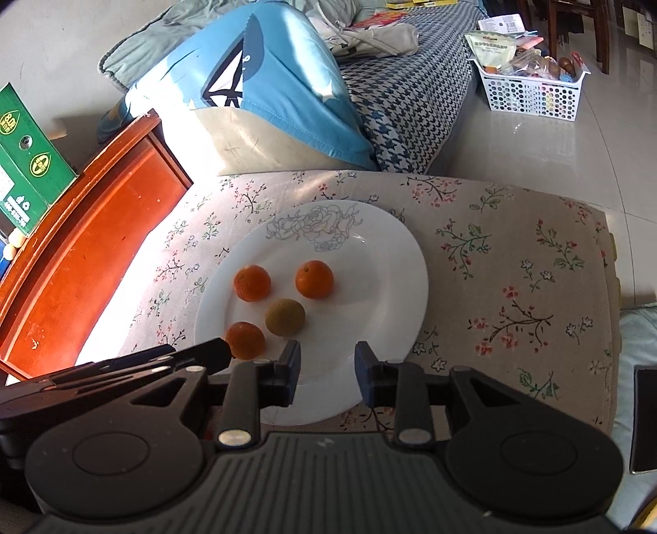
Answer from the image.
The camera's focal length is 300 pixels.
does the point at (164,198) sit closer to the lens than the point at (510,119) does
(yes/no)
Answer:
Yes
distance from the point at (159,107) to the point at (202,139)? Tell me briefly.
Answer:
~10.0 centimetres
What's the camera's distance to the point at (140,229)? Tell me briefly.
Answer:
I'd say 42.4 centimetres.
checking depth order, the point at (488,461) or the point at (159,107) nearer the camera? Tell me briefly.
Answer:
The point at (488,461) is the nearer one.
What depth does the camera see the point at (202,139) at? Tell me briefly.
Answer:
I'd say 38.8 centimetres.
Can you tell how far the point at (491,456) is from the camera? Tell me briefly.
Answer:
I'd say 4.6 centimetres.
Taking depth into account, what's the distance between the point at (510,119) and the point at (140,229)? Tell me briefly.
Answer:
Roughly 113.1 centimetres in a straight line.
